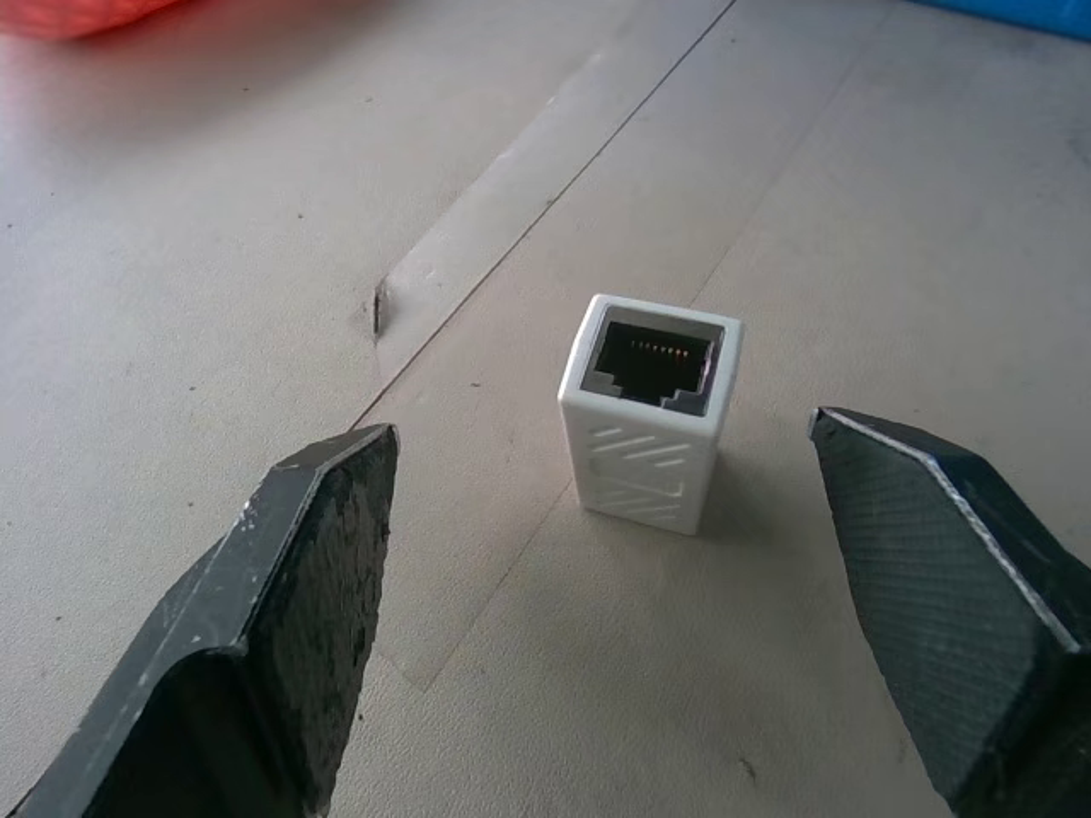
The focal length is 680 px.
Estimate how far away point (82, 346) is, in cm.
15.5
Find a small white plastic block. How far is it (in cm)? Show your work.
Location: (652, 414)
Endpoints: (558, 390), (722, 429)
Size in pixels = sqrt((722 - 558)^2 + (429 - 390)^2) = 169 px
Actual size: about 2.3 cm
Distance from the camera = focal length * actual size / size in pixels = 680 * 2.3 / 169 = 9.3 cm
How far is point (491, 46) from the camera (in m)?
0.200
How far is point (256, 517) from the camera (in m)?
0.068
